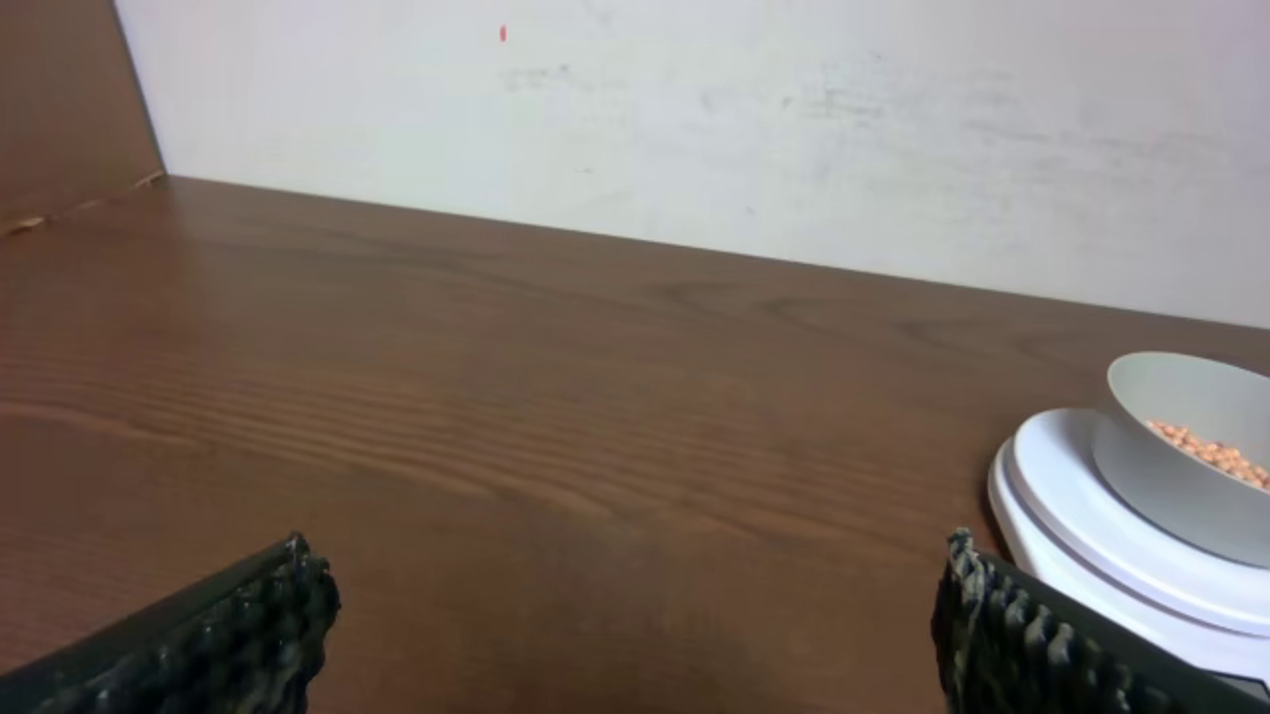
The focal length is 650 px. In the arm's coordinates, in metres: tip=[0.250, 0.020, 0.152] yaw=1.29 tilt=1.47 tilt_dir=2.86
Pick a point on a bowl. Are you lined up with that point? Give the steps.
Bowl: pixel (1179, 389)
Going straight down, the gripper lands: below the image
Offset right in the image ≈ 0.300 m
Offset up in the image ≈ 0.222 m
Image right, in the arm's axes = (cos(yaw), sin(yaw)) = (cos(1.29), sin(1.29)) = (0.277, 0.961)
Image up, in the arm's axes = (-sin(yaw), cos(yaw)) = (-0.961, 0.277)
Move = offset right × image right + offset up × image up = 0.300 × (0.277, 0.961) + 0.222 × (-0.961, 0.277) = (-0.130, 0.350) m
New position = tip + move = (0.250, 0.020) + (-0.130, 0.350) = (0.120, 0.370) m
Length of the move = √((-0.130)² + 0.350²) = 0.373 m
Lined up (within 0.02 m)? 0.373 ≥ 0.02, so no
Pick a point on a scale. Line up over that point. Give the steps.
Scale: pixel (1179, 594)
Going straight down, the gripper lands: below the image
Offset right in the image ≈ 0.246 m
Offset up in the image ≈ 0.118 m
Image right, in the arm's axes = (cos(yaw), sin(yaw)) = (cos(1.29), sin(1.29)) = (0.277, 0.961)
Image up, in the arm's axes = (-sin(yaw), cos(yaw)) = (-0.961, 0.277)
Move = offset right × image right + offset up × image up = 0.246 × (0.277, 0.961) + 0.118 × (-0.961, 0.277) = (-0.045, 0.269) m
New position = tip + move = (0.250, 0.020) + (-0.045, 0.269) = (0.205, 0.289) m
Length of the move = √((-0.045)² + 0.269²) = 0.273 m
Lined up before the move (within 0.02 m)? 0.273 ≥ 0.02, so no
